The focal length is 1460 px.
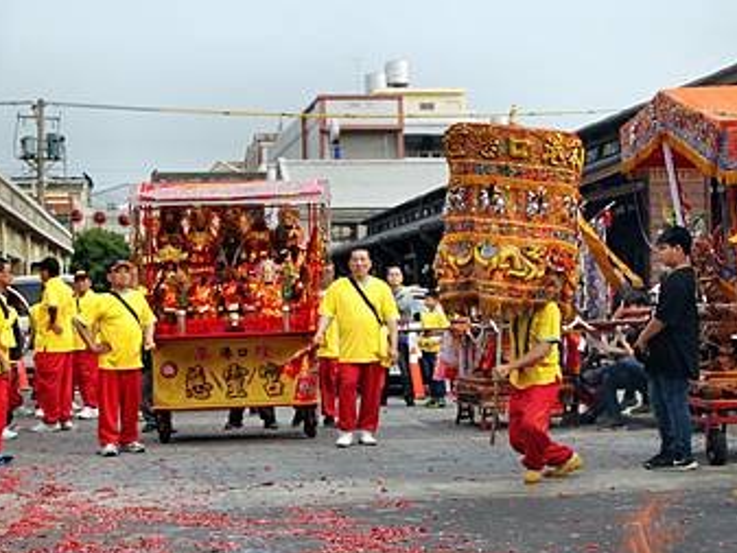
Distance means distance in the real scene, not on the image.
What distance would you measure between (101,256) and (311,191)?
53733mm

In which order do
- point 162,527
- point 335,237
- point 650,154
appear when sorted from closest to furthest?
point 162,527 < point 650,154 < point 335,237

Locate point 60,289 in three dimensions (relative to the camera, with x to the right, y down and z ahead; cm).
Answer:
(-368, 16, 1746)

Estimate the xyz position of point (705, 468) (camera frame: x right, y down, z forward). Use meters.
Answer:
(2.60, 1.49, 11.17)

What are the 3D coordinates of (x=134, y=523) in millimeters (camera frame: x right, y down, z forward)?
(-1431, 1512, 8897)

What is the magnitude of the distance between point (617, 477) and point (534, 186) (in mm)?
2366

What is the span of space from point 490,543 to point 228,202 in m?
8.43

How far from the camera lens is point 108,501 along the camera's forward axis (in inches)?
396

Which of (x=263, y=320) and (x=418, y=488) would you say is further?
(x=263, y=320)

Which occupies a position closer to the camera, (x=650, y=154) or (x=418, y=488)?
(x=418, y=488)

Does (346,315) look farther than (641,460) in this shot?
Yes

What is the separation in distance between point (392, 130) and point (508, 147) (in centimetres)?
5857

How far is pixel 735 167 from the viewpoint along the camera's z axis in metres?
11.2

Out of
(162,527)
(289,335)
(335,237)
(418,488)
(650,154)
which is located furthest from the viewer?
(335,237)

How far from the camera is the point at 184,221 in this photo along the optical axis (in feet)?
51.8

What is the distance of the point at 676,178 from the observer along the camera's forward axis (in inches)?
488

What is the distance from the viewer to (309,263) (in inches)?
626

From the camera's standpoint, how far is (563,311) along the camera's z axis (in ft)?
34.1

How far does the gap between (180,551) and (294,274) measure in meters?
8.17

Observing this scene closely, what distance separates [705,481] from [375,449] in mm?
4341

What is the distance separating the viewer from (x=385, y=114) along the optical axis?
69543 millimetres

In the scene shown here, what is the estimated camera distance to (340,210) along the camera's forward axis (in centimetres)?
5186

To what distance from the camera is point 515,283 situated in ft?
32.6
